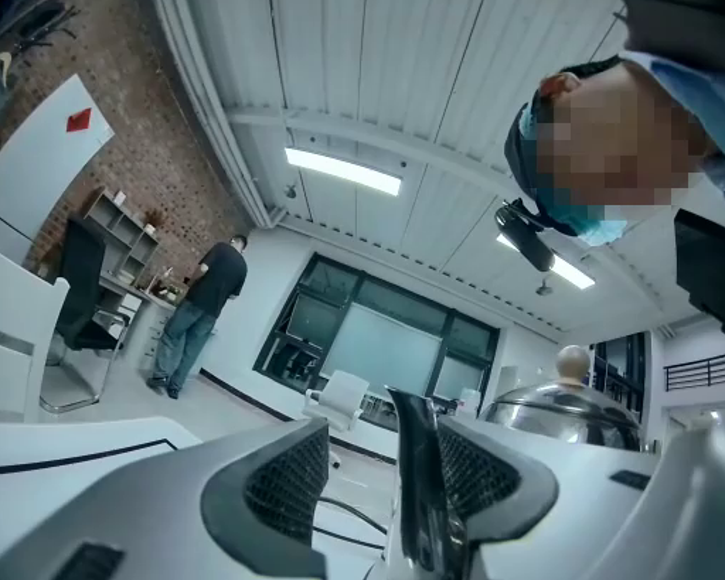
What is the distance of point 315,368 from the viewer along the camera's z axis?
118.98 inches

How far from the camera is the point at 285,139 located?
2.153 m

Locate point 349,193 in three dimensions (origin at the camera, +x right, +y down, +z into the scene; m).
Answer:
(-0.182, -1.242, 2.657)

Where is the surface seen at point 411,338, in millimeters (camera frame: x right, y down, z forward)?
(785, 786, 3325)

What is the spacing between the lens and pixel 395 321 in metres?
3.416

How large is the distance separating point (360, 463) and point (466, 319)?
2.843 metres

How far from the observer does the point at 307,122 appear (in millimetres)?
1729

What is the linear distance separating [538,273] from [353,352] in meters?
2.876

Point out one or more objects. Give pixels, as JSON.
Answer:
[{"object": "chrome spout", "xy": [419, 501]}, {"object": "person", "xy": [193, 317]}, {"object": "lid", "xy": [562, 408]}]

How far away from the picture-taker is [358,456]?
229.6 centimetres

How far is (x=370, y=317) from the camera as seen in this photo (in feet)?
11.231

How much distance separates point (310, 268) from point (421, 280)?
1888mm

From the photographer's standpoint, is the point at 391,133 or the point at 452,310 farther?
the point at 452,310

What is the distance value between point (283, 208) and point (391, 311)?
8.337 ft

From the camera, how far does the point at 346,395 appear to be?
2149 mm

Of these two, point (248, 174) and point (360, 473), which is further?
point (248, 174)

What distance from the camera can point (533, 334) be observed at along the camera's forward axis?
10.058 ft

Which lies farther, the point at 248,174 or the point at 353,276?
the point at 353,276
